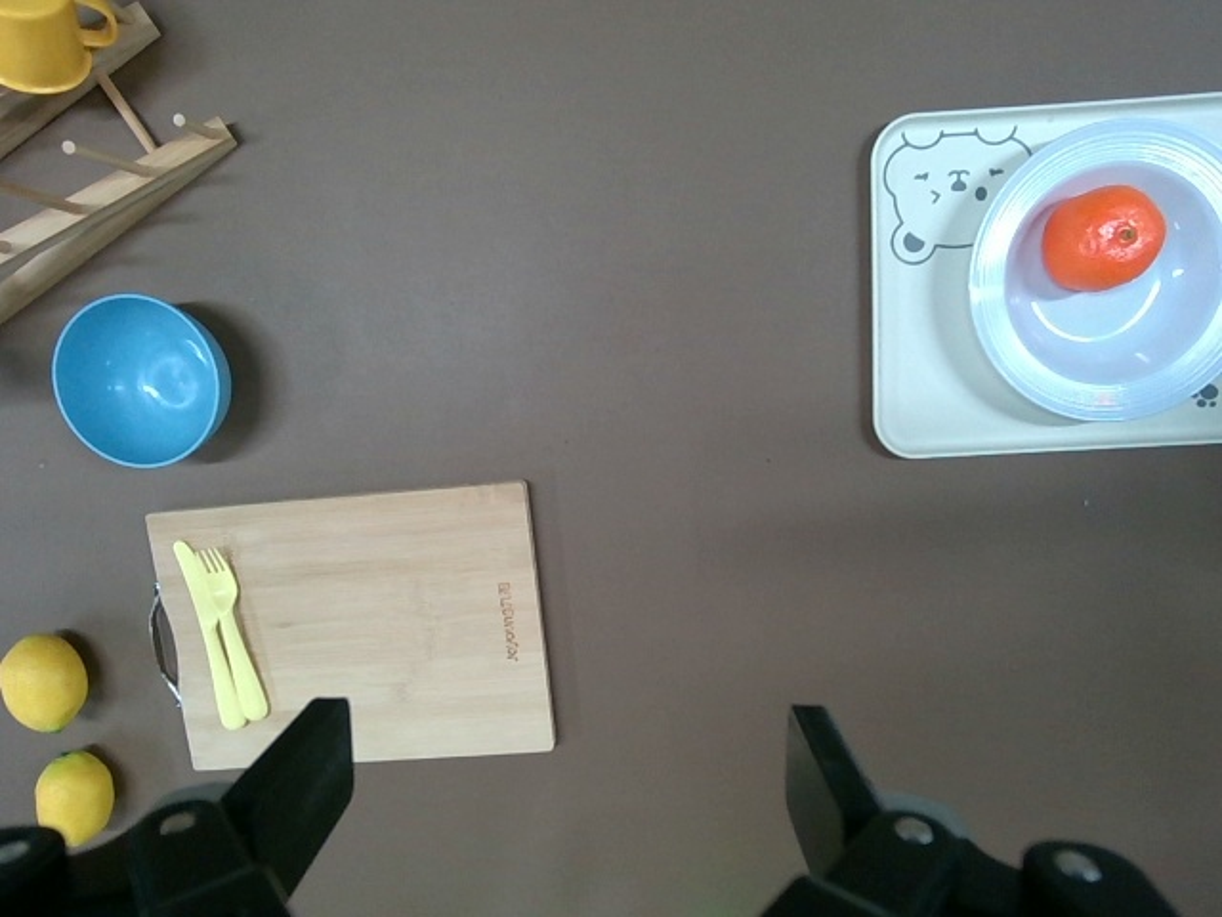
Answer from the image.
The estimated width of the wooden cutting board is 32.2 centimeters.
Measured point to point, the orange at (x=1104, y=234) and the wooden cutting board at (x=392, y=602) are 61.9 centimeters apart.
In camera coordinates, the orange at (x=1104, y=234) has a depth of 52.4 centimeters.
